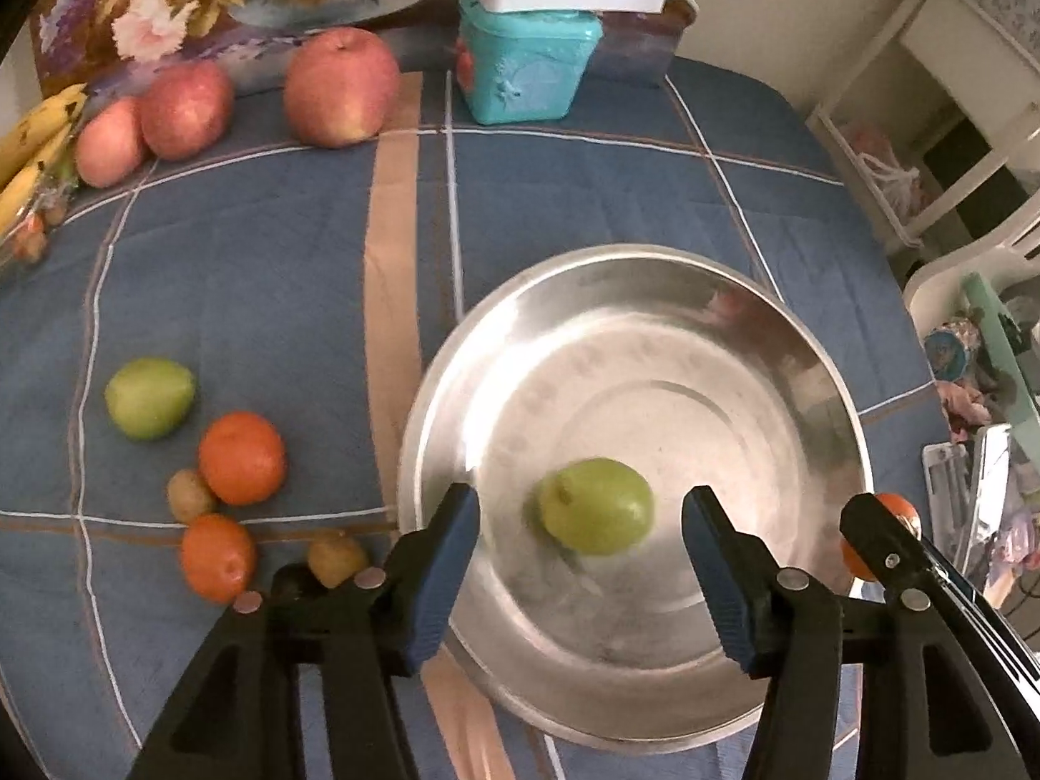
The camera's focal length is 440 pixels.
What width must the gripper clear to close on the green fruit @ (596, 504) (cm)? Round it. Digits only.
5
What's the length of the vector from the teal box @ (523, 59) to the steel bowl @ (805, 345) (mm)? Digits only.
237
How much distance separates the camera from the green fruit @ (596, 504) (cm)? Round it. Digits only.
16
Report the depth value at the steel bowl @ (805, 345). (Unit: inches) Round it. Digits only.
9
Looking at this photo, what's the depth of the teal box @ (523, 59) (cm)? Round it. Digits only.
21
